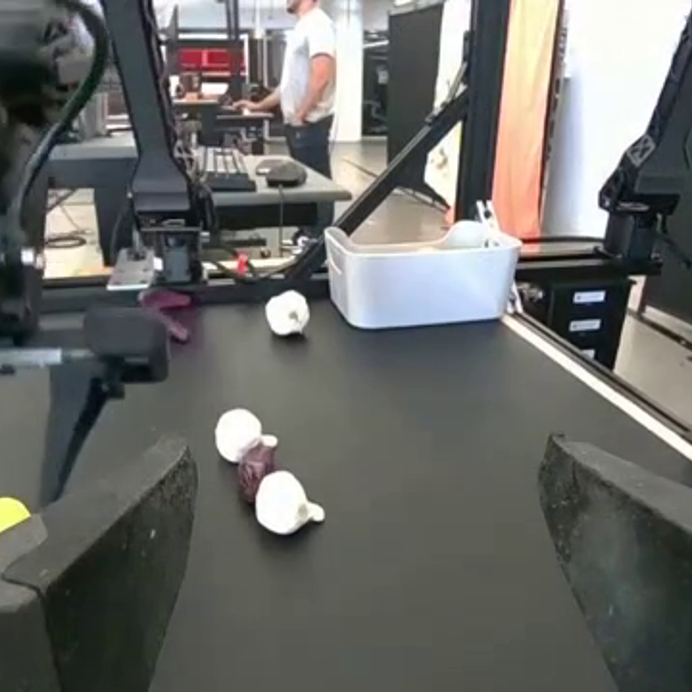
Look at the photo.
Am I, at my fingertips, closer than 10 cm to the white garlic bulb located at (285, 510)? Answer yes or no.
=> No.
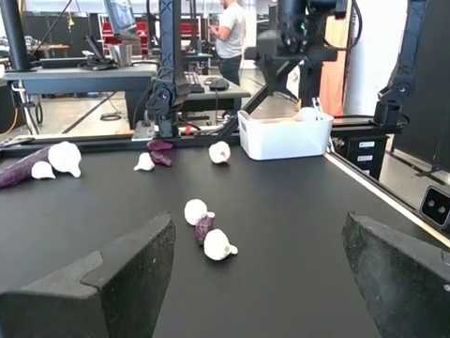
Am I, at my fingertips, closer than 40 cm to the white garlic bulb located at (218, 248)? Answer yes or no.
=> Yes.
